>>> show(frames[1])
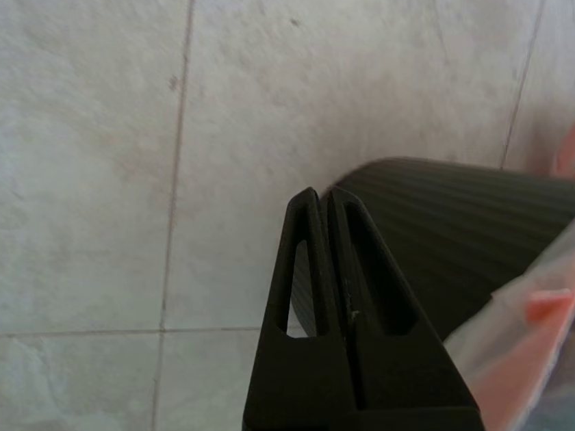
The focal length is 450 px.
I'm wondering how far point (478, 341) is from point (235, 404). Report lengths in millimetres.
About 313 millimeters.

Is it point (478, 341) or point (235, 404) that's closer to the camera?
Point (478, 341) is closer.

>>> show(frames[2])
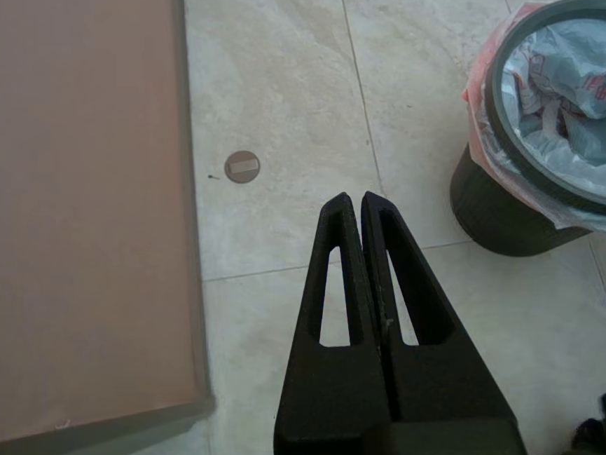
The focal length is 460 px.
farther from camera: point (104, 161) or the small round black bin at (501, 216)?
The small round black bin at (501, 216) is the farther one.

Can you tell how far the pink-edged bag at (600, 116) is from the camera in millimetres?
585 millimeters or so.

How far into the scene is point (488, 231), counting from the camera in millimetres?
655 millimeters or so.

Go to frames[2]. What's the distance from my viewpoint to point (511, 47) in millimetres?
Looks like 489 millimeters.

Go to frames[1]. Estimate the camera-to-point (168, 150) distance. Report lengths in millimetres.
330 millimeters from the camera.

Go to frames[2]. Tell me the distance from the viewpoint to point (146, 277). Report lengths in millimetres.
I'd estimate 512 millimeters.

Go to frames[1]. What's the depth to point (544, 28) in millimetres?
Approximately 401 millimeters.

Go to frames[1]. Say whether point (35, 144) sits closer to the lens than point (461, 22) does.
Yes

